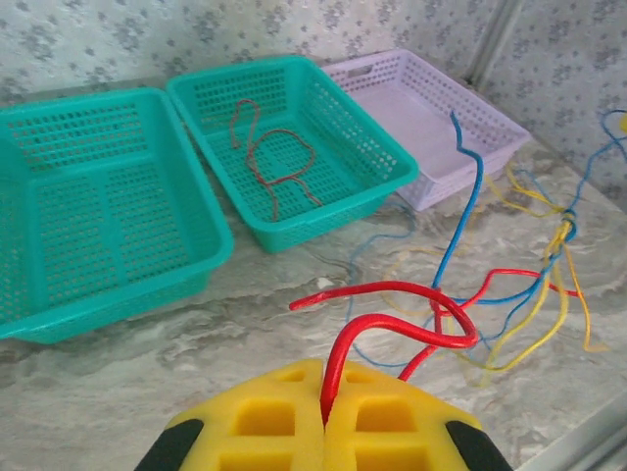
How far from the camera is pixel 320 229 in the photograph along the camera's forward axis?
543mm

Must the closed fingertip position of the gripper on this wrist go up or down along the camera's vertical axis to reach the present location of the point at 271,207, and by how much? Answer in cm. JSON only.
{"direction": "up", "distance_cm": 7.9}

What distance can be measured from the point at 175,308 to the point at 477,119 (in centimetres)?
63.2

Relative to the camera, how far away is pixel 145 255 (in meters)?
0.518

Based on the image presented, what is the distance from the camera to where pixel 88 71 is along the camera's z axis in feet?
1.877

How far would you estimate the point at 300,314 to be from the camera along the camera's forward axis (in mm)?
495

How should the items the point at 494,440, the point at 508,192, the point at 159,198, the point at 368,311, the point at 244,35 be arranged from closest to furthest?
the point at 494,440 → the point at 368,311 → the point at 159,198 → the point at 244,35 → the point at 508,192

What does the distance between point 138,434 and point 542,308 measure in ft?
1.760

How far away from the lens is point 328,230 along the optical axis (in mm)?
571

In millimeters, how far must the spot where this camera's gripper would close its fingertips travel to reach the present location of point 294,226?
364

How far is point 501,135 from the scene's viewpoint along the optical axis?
0.709m

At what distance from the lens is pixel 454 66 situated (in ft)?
3.062

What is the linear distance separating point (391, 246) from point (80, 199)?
46.6cm

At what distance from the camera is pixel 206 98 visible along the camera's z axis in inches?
25.33

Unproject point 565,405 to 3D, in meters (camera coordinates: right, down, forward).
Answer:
(0.300, 0.205, 0.461)

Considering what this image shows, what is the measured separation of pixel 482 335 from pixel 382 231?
8.03 inches

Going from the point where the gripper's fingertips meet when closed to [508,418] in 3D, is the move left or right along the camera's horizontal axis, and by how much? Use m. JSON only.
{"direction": "right", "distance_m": 0.221}

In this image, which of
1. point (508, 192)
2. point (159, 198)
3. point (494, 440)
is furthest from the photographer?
point (508, 192)

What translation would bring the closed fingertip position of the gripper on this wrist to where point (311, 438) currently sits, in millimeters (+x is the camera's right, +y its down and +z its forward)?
(-2, -4, -34)

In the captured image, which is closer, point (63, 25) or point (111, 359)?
point (111, 359)

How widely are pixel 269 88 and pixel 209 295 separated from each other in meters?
0.401

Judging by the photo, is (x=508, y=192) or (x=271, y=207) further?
(x=508, y=192)

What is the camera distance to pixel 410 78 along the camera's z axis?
0.827m

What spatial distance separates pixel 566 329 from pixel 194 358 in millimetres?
496

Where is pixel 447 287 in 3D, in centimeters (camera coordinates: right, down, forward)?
(18.4, 7.4, 54.7)

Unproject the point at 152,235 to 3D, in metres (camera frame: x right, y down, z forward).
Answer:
(-0.234, -0.002, 0.540)

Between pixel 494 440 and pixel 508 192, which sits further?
pixel 508 192
